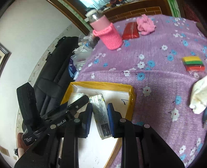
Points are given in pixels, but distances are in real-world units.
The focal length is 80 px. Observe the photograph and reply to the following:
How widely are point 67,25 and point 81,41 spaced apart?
595mm

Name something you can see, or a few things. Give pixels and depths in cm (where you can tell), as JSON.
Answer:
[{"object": "purple floral table", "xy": [155, 80], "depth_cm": 15.0}, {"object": "white cloth", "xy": [199, 98]}, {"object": "pink knit sleeve", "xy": [110, 36], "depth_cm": 24.5}, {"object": "red packet", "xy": [130, 31], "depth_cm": 26.6}, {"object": "white pack", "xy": [101, 114], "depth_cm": 11.3}]

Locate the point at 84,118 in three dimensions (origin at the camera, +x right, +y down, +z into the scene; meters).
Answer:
(-0.016, 0.037, 0.081)

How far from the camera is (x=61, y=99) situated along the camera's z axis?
938 mm

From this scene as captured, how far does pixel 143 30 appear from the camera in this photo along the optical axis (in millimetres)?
228

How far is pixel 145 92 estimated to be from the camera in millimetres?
154

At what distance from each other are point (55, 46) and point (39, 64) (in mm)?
402

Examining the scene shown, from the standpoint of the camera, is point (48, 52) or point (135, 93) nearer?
point (135, 93)

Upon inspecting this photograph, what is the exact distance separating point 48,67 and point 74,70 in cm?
39.3

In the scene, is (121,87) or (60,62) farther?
(60,62)

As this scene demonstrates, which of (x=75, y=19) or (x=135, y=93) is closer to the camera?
(x=135, y=93)

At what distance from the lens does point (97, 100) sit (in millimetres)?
125

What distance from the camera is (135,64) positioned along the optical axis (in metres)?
0.207

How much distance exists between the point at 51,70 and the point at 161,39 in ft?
3.768

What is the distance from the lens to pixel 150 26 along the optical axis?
0.204 metres

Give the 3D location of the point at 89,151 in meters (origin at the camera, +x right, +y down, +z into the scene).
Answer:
(-0.027, 0.174, 0.155)

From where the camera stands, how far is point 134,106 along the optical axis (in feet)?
0.505

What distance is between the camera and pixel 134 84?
0.178m
